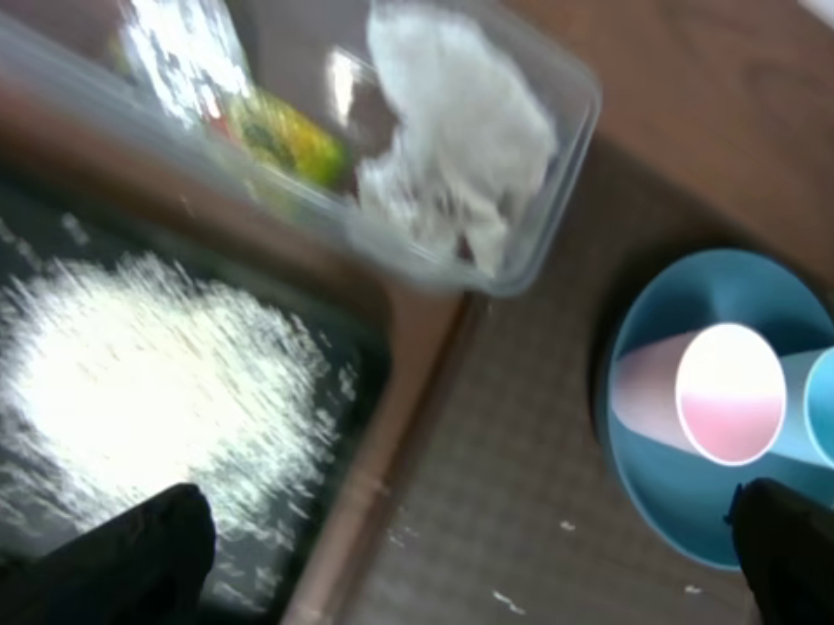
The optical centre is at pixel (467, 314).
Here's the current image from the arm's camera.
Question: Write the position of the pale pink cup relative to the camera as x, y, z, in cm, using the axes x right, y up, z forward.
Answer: (10.8, -4.6, 29.5)

